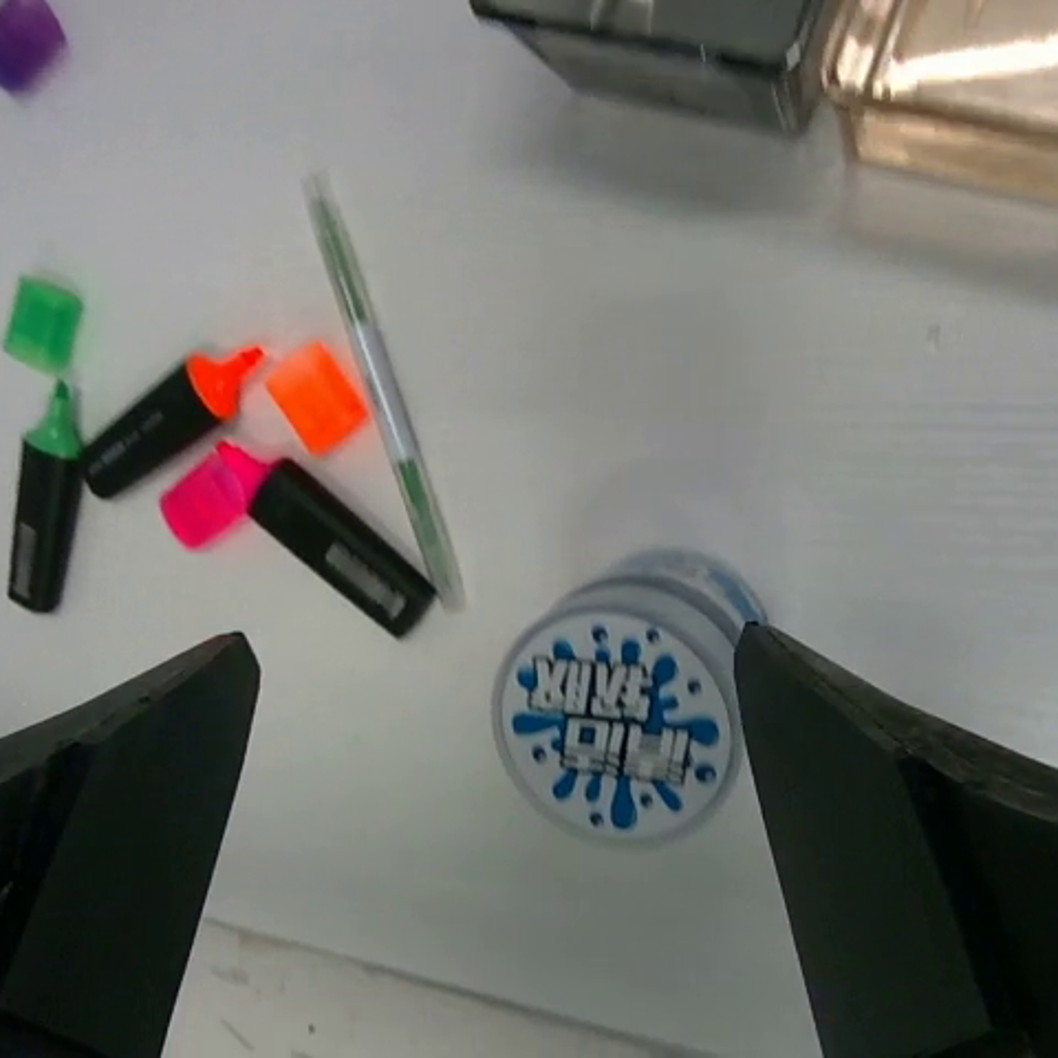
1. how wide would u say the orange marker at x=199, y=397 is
2.5 centimetres.
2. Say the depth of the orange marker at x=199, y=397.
31.1 centimetres.
